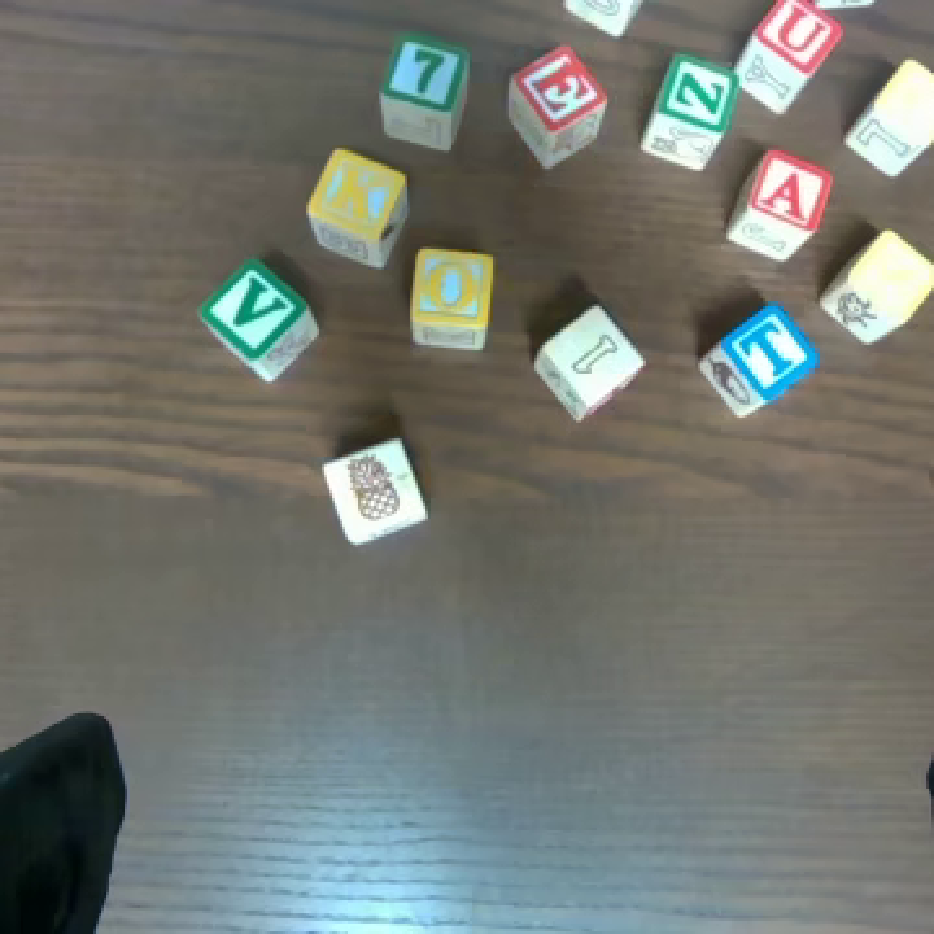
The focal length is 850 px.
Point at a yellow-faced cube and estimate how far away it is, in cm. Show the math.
Pixel: (361, 198)
Edges: (314, 190), (401, 225)
Apparent size = sqrt((401 - 314)^2 + (225 - 190)^2) = 94 px
Actual size: about 3.5 cm
Depth = focal length * actual size / apparent size = 850 * 3.5 / 94 = 31.6 cm
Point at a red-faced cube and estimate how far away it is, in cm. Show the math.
Pixel: (556, 94)
Edges: (531, 64), (585, 146)
Apparent size = sqrt((585 - 531)^2 + (146 - 64)^2) = 98 px
Actual size: about 4.0 cm
Depth = focal length * actual size / apparent size = 850 * 4.0 / 98 = 34.7 cm
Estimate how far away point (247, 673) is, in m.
0.325
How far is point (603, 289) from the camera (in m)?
0.362
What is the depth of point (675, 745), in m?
0.335
